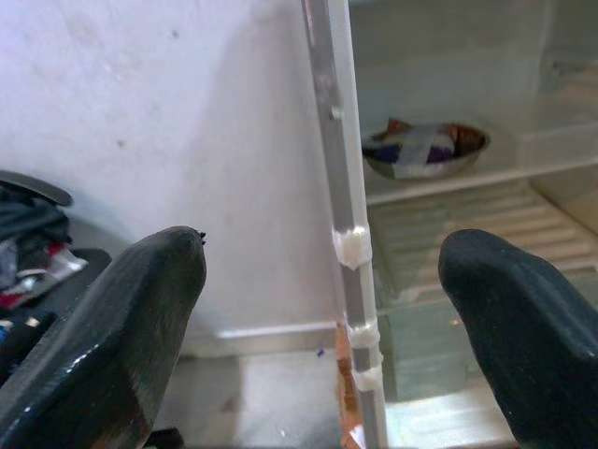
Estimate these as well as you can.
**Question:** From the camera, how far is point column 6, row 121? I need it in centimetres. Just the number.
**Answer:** 78.7

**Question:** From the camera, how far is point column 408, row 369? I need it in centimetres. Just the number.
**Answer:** 62.7

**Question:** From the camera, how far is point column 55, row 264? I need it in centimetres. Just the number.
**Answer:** 74.2

